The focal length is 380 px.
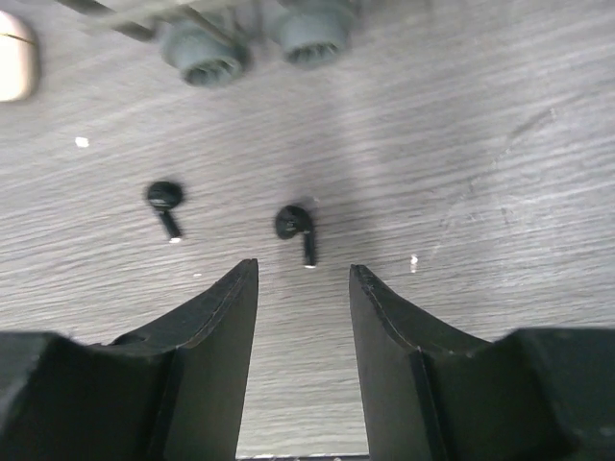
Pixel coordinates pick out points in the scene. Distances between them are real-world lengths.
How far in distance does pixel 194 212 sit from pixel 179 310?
10.5cm

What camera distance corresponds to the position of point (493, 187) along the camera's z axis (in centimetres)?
16.1

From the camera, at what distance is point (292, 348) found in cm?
19.2

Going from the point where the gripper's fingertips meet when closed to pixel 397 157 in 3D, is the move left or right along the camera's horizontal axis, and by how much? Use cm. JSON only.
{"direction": "right", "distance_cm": 4.2}

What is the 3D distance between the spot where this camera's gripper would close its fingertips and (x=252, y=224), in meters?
0.051

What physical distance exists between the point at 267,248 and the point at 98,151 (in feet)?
0.353

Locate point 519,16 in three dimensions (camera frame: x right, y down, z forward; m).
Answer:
(0.085, -0.086, 0.151)

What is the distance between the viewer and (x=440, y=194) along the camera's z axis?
0.167 meters

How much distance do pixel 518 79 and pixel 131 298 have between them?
0.718 ft

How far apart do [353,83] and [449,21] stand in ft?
0.151

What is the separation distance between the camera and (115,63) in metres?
0.193

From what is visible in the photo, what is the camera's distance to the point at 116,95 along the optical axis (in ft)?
0.640

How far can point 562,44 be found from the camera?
14.9 centimetres

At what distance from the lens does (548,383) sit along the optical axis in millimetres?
33

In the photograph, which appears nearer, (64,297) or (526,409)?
(526,409)

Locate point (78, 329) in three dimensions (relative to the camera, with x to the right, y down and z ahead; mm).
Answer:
(-137, 59, 222)

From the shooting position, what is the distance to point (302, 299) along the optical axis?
0.615 ft

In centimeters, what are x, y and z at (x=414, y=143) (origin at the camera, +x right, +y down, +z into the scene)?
(4.7, -3.8, 16.6)

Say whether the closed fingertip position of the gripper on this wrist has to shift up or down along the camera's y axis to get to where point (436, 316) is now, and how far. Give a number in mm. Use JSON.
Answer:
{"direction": "down", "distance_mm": 22}

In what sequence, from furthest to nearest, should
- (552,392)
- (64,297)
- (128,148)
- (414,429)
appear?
(64,297)
(128,148)
(414,429)
(552,392)

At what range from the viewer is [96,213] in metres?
0.208

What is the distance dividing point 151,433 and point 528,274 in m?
0.160

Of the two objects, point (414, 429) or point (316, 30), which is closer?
point (414, 429)

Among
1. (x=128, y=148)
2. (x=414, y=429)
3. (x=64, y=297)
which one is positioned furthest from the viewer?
(x=64, y=297)

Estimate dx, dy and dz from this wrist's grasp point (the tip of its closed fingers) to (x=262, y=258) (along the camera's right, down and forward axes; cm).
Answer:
(-2.0, -0.4, 4.0)

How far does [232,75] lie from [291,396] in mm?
162

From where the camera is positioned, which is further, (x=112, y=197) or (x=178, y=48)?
(x=112, y=197)
